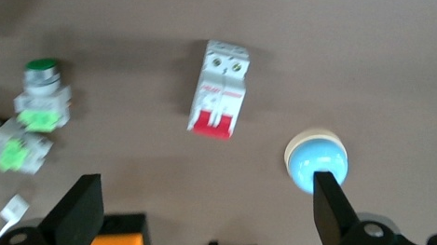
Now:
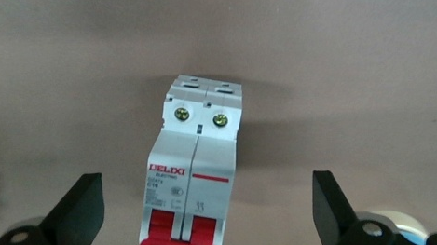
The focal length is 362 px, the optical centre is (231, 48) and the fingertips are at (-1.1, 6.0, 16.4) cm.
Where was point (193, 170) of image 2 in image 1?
[224, 90]
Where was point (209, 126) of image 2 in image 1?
[230, 69]
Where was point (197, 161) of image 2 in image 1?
[226, 86]
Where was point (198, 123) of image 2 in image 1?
[225, 67]
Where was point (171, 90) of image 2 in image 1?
[210, 48]
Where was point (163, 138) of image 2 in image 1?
[205, 74]
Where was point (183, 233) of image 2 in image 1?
[214, 122]
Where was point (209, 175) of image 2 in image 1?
[231, 93]
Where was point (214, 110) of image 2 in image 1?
[234, 61]
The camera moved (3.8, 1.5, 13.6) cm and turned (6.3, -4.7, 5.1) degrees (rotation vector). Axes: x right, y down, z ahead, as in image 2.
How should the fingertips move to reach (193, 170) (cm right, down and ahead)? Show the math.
Same point in image 1: (224, 90)
Lens distortion: small
Without the rotation = (224, 90) rotated by (-6.3, 4.7, -5.1) degrees = (260, 130)
Disparity in x = 260 - 193 = 67 px
Pixels from centre = 260 - 231 = 29 px
Depth = (focal length × move right - pixels from centre × move ahead) / disparity = (362 × 3.8 - 29 × 13.6) / 67 = (1375.6 - 394.4) / 67 = 981.2 / 67 = 14.6 cm
Right of the camera = (x - centre x) × depth / focal length = (193 - 231) × 14.6 / 362 = -1.5 cm
Down from the camera = (y - centre y) × depth / focal length = (170 - 48) × 14.6 / 362 = 4.9 cm
From the fingertips = (right, down, depth) - fingertips = (-1.5, 4.9, 14.6) - (-1.1, 6.0, 16.4) = (-0.4, -1.1, -1.8) cm
Would closing now pinch that exact spot? maybe
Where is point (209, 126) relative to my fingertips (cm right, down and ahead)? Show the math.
Same point in image 1: (230, 69)
Lens distortion: small
Without the rotation = (230, 69) rotated by (-6.3, 4.7, -5.1) degrees = (264, 108)
Disparity in x = 264 - 209 = 55 px
Pixels from centre = 264 - 231 = 33 px
Depth = (focal length × move right - pixels from centre × move ahead) / disparity = (362 × 3.8 - 33 × 13.6) / 55 = (1375.6 - 448.8) / 55 = 926.8 / 55 = 16.9 cm
Right of the camera = (x - centre x) × depth / focal length = (209 - 231) × 16.9 / 362 = -1.0 cm
Down from the camera = (y - centre y) × depth / focal length = (126 - 48) × 16.9 / 362 = 3.6 cm
From the fingertips = (right, down, depth) - fingertips = (-1.0, 3.6, 16.9) - (-1.1, 6.0, 16.4) = (0.1, -2.4, 0.5) cm
Would closing now pinch that exact spot? no
